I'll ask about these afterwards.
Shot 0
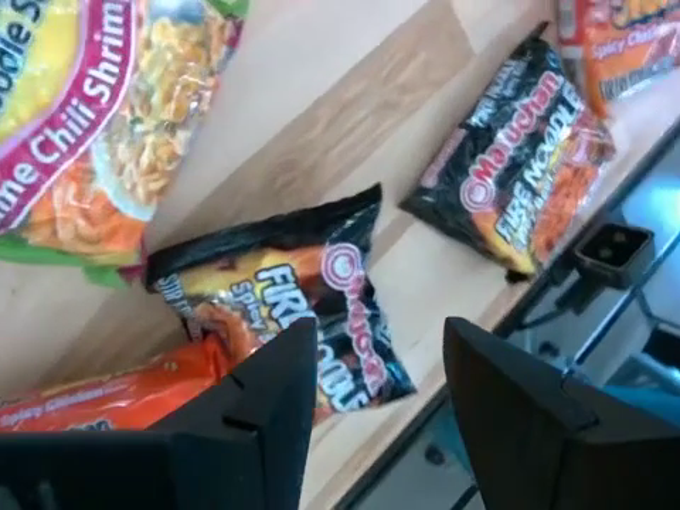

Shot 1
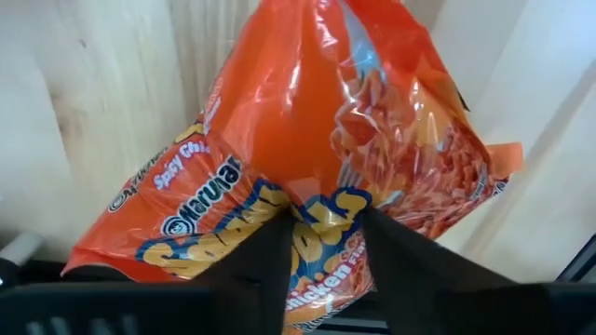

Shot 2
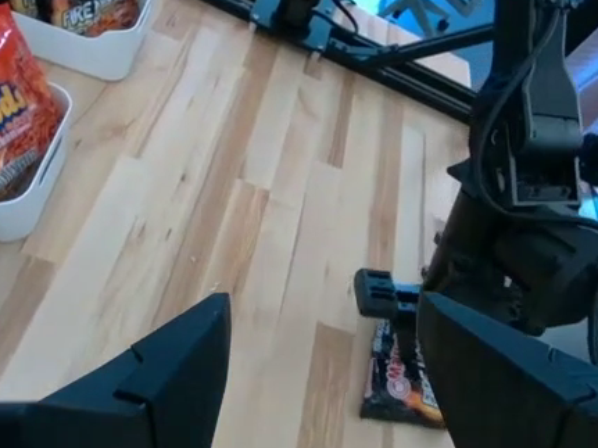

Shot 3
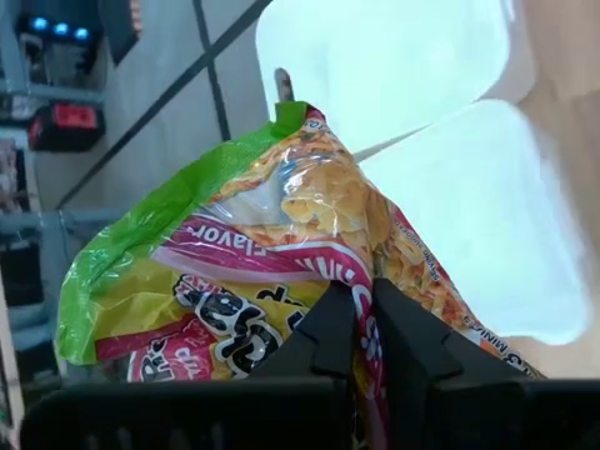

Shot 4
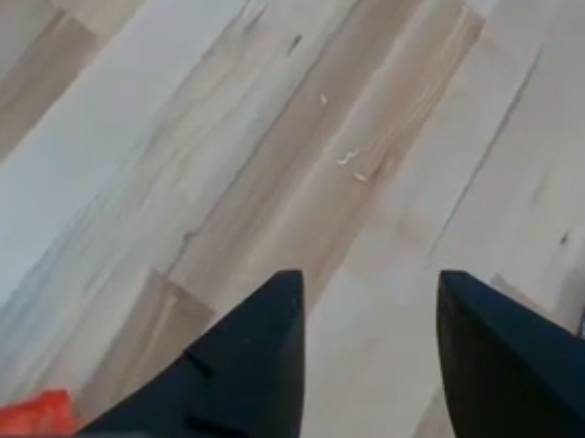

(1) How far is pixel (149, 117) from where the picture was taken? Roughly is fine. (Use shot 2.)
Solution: 55 cm
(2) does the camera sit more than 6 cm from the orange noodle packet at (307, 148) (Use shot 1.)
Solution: yes
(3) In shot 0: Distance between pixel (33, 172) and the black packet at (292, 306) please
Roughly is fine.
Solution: 12 cm
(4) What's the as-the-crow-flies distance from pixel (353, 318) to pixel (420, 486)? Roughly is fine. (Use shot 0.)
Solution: 22 cm
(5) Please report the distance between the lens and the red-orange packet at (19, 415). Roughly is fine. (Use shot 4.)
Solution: 30 cm
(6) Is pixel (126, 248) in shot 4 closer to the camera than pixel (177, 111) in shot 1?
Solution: no
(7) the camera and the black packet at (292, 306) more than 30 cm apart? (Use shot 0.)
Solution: no
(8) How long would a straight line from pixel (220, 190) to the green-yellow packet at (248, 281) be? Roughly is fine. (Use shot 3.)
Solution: 4 cm
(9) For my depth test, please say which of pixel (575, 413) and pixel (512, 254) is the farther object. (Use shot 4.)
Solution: pixel (512, 254)
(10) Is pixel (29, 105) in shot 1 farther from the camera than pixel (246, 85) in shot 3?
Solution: no
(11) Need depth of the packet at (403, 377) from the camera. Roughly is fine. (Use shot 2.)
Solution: 47 cm
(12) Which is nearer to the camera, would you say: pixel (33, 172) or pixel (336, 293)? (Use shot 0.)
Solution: pixel (33, 172)
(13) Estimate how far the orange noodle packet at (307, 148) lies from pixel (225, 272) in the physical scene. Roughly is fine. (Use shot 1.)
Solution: 4 cm
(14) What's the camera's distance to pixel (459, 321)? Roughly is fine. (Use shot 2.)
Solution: 9 cm
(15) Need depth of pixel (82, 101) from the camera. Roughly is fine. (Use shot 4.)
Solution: 36 cm
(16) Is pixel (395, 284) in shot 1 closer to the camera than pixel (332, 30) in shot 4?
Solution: yes
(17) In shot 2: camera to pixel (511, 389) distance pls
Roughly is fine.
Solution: 7 cm
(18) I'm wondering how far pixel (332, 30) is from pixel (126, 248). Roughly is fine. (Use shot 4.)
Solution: 18 cm
